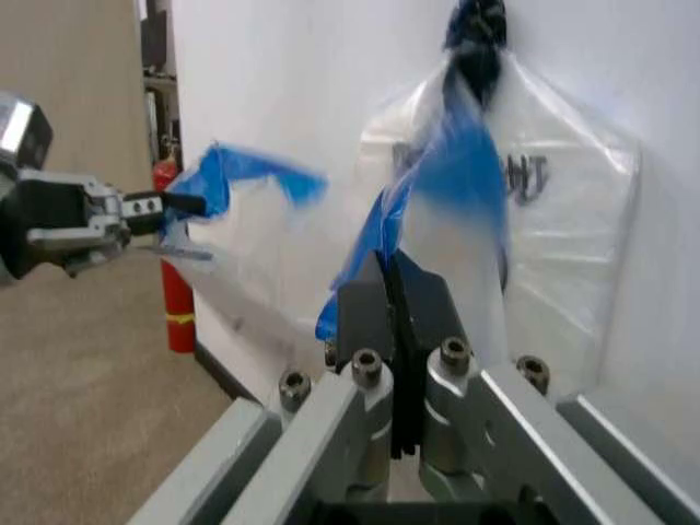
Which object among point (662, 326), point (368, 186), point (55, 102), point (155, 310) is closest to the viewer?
point (662, 326)

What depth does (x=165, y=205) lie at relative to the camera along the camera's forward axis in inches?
11.43

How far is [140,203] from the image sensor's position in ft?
0.926

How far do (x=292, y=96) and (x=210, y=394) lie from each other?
25.47 inches

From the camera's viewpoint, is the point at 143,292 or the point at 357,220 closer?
the point at 357,220

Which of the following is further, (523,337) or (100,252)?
(523,337)

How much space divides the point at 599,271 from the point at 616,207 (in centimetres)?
4.2

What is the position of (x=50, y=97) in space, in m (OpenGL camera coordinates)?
(-1.377, 0.583, -1.635)

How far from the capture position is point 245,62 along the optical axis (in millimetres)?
681

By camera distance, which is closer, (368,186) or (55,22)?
(368,186)

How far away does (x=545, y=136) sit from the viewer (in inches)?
12.84

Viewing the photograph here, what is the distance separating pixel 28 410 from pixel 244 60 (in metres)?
0.826

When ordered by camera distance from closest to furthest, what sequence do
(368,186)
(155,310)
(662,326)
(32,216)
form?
(32,216)
(662,326)
(368,186)
(155,310)

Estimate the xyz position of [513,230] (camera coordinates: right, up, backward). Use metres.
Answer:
(0.167, 0.026, -0.355)

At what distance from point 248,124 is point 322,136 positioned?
0.215 meters

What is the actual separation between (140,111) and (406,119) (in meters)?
1.909

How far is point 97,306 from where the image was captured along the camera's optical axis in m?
1.328

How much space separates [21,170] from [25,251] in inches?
1.60

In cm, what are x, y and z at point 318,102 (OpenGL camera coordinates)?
(-4.5, 19.3, -56.1)

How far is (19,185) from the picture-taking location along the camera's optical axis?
0.228 meters

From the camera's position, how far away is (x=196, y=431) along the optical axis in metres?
0.836

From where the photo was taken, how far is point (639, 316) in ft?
1.029

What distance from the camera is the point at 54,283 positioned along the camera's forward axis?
4.830 ft
